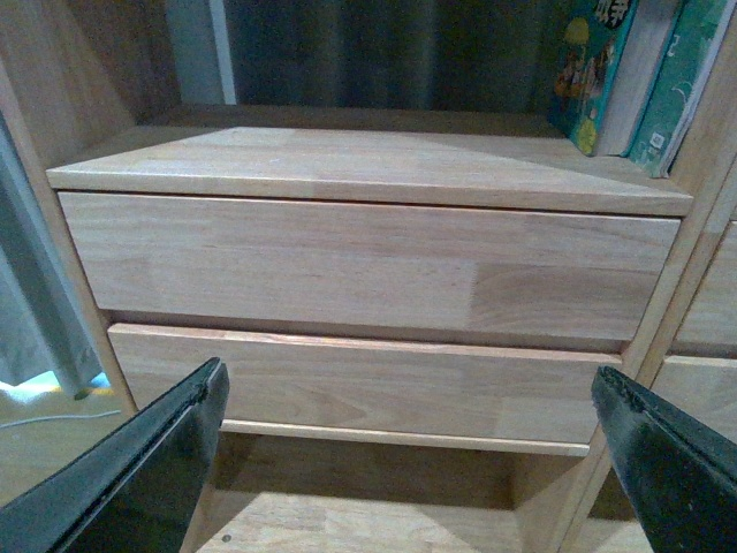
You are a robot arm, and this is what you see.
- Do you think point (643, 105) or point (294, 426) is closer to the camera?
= point (643, 105)
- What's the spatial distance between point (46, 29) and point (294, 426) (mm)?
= 465
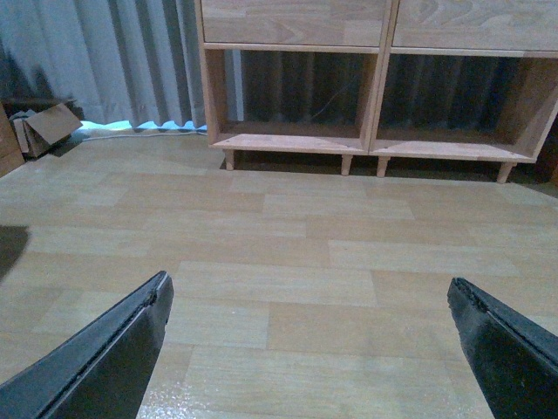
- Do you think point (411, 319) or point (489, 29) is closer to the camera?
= point (411, 319)
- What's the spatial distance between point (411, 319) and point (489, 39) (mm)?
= 952
